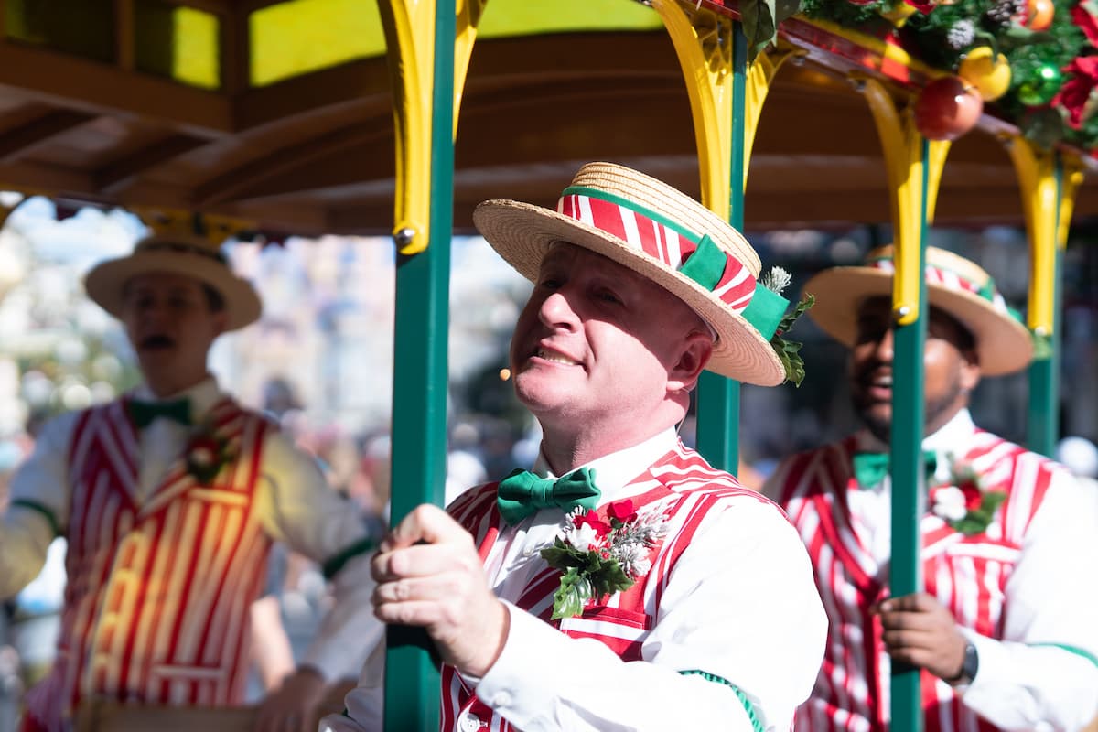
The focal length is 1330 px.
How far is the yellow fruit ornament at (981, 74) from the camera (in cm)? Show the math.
Edge pixels: (968, 52), (1007, 91)
Physical size: about 13.6 cm
Size in pixels = sqrt((1007 - 968)^2 + (91 - 52)^2) = 55 px
Distance = focal length * physical size / size in pixels = 1330 * 13.6 / 55 = 328.9 cm
